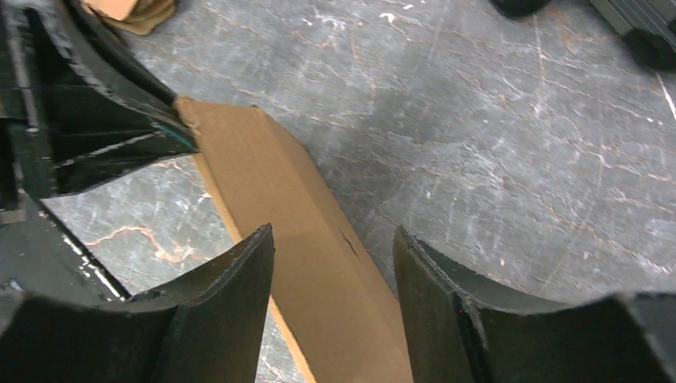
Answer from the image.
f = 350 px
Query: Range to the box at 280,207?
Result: 17.3cm
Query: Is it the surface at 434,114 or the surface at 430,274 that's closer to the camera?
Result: The surface at 430,274
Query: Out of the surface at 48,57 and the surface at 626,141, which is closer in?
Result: The surface at 48,57
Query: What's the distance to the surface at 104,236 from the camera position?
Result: 31.2cm
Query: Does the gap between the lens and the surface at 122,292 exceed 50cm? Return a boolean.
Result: False
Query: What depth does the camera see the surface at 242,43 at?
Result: 31.8cm
